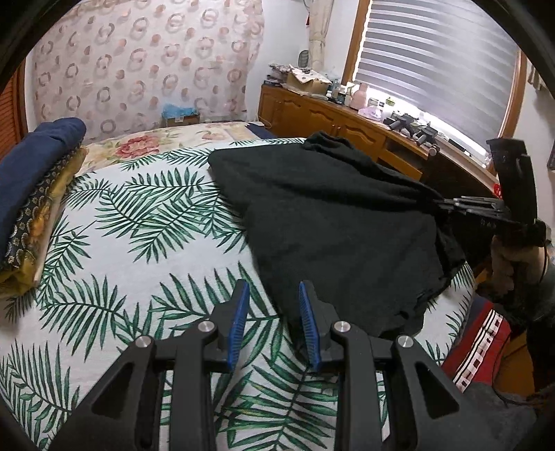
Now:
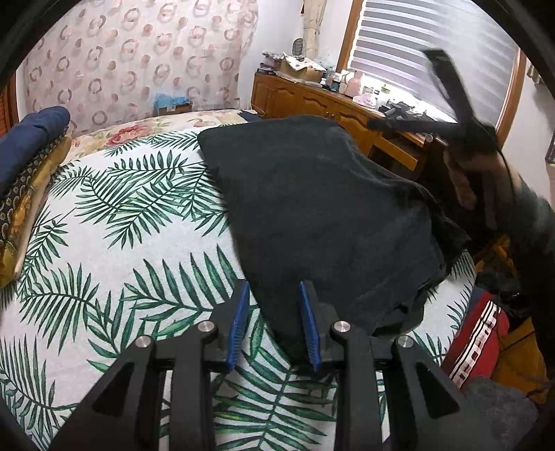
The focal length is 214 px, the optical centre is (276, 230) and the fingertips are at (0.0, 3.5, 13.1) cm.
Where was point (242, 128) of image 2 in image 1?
[257, 148]
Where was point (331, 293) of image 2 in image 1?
[337, 299]
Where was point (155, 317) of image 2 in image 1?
[183, 327]
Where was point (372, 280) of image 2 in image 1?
[376, 287]
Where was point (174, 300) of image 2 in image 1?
[201, 311]
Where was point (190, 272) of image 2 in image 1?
[215, 286]
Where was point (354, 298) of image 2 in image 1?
[359, 305]
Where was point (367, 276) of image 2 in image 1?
[371, 284]
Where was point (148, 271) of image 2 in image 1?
[175, 284]
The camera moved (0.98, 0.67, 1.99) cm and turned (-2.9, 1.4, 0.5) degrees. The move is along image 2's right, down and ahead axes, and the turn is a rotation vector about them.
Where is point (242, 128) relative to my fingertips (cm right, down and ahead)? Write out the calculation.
Same point in image 1: (257, 148)
Lens distortion: small
With the camera's turn undone = (257, 148) rotated by (2.9, -1.4, -0.5) degrees = (250, 135)
Parallax in x = 250 - 242 = 8 px, too small to triangulate
Estimated depth: about 28.3 cm
Right of the camera: about -4.9 cm
Down from the camera: about -14.8 cm
Offset = (right, down, depth) - fingertips = (-4.9, -14.8, 28.3) - (0.0, 3.5, 13.1) = (-4.9, -18.3, 15.2) cm
Between the fingers? no
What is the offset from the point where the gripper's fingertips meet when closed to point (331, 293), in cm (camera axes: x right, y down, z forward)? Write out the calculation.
Same point in image 1: (337, 299)
Lens distortion: small
With the camera's turn undone = (337, 299) rotated by (2.9, -1.4, -0.5) degrees = (331, 286)
Parallax in y = 286 - 293 = -7 px, too small to triangulate
Estimated depth: about 14.4 cm
Right of the camera: about 4.0 cm
Down from the camera: about 4.5 cm
Offset = (right, down, depth) - fingertips = (4.0, 4.5, 14.4) - (0.0, 3.5, 13.1) = (4.0, 1.0, 1.3) cm
Between the fingers? maybe
